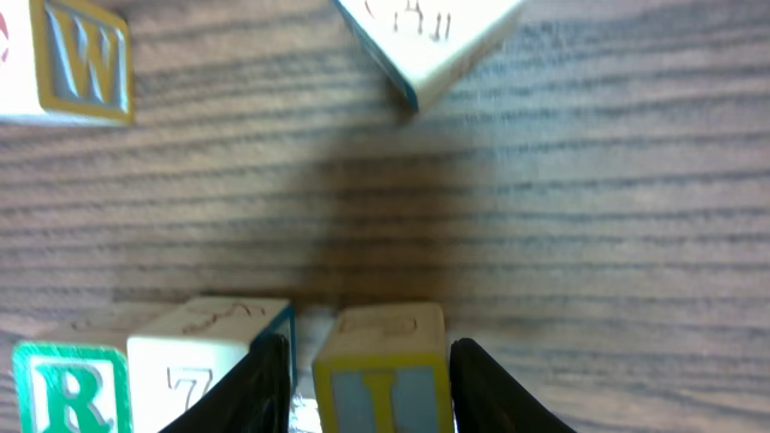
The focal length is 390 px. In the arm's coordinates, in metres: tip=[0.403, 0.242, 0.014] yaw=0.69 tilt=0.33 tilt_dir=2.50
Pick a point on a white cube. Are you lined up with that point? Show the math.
White cube: at (188, 348)
Going straight down, the gripper lands at: (380, 358)
Error right in the picture: about -0.043 m
Error up in the picture: about 0.004 m
Picture right, in the arm's axes = (cos(yaw), sin(yaw)) = (cos(0.69), sin(0.69)) = (0.771, 0.637)
Picture up, in the arm's axes = (-sin(yaw), cos(yaw)) = (-0.637, 0.771)
Move = error right * picture right + error up * picture up = -0.043 * (0.771, 0.637) + 0.004 * (-0.637, 0.771) = (-0.036, -0.024) m
New position = tip + move = (0.403, 0.242) + (-0.036, -0.024) = (0.367, 0.218) m
Length of the move = sqrt((-0.036)^2 + (-0.024)^2) = 0.043 m
Lined up (within 0.02 m)? 0.043 >= 0.02, so no
